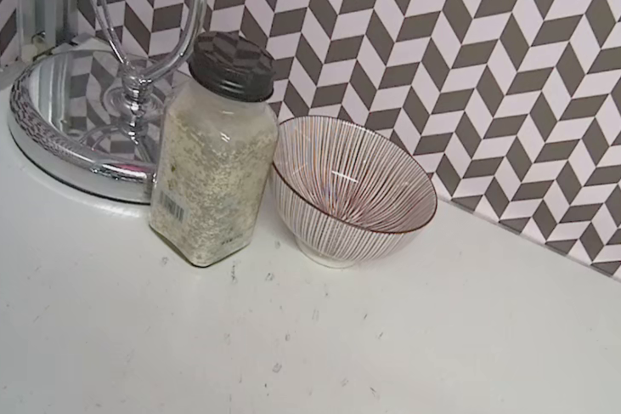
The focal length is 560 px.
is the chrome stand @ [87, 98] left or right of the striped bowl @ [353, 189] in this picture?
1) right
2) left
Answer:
2
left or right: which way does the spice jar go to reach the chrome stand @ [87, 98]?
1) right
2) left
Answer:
2
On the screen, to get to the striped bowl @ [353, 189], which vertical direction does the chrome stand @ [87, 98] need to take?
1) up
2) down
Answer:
2
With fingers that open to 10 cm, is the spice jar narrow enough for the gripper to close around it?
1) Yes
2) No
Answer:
1
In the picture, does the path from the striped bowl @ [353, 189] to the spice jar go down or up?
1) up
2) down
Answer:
1
